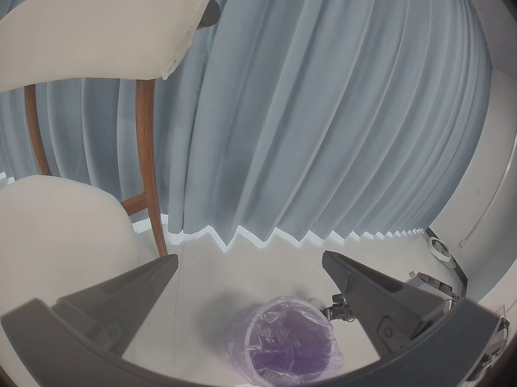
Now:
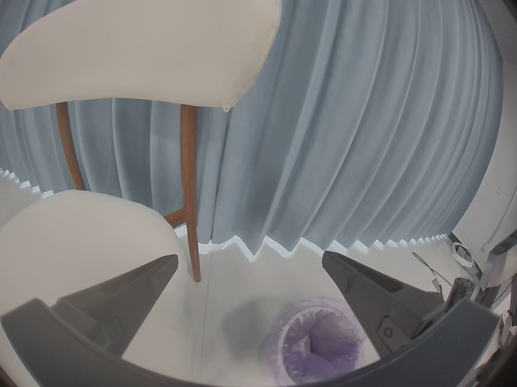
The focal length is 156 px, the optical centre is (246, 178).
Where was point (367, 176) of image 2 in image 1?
[342, 167]
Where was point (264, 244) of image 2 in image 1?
[238, 234]
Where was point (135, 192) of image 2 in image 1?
[103, 179]
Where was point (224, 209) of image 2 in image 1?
[194, 197]
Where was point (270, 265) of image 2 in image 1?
[243, 255]
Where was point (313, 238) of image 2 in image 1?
[288, 228]
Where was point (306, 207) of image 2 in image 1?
[280, 196]
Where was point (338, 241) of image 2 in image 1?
[313, 231]
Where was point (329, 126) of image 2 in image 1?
[304, 114]
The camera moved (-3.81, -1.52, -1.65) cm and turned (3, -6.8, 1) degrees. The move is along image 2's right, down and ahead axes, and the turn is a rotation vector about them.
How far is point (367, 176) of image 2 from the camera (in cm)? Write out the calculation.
Match in image 1: (342, 167)
Lens distortion: too large to triangulate
Estimated depth ≈ 53.9 cm
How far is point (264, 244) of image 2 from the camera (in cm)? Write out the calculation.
Match in image 1: (238, 234)
Lens distortion: small
With the camera's turn undone = (238, 234) rotated by (-3, 6.8, -1) degrees = (258, 243)
Shift in x = 258 - 264 = -6 px, too small to triangulate
Estimated depth ≈ 75.7 cm
